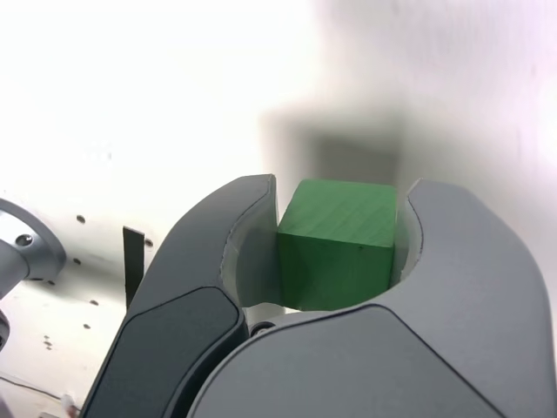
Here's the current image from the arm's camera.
the spot at column 272, row 28 camera range:
0.174 meters.
the spot at column 326, row 127 z-depth:
0.201 meters.
range offset the spot at column 39, row 360 behind the spot at column 130, row 26:
0.350 meters.
sensor-to-spot at column 450, row 297 distance:
0.061 meters.
the spot at column 463, row 79 depth:
0.169 meters.
depth to the spot at column 338, row 34:
0.169 meters.
3D distance between the spot at column 326, row 127 and the spot at column 39, row 360:
0.604 meters.
dist the spot at column 130, row 26 to the spot at column 450, row 297:
0.208 meters.
